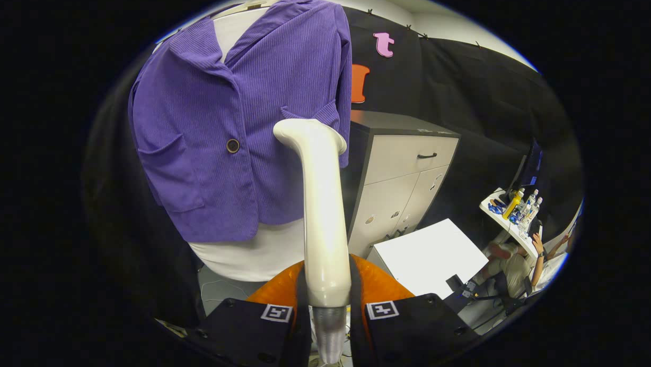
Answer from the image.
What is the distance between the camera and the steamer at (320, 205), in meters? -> 0.13
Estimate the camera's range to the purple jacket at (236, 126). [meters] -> 0.23
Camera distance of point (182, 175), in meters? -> 0.23
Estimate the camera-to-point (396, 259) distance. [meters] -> 0.62
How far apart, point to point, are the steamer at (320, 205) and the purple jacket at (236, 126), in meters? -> 0.21
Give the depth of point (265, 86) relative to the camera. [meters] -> 0.22
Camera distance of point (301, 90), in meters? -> 0.25
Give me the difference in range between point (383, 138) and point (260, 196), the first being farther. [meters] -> 0.09
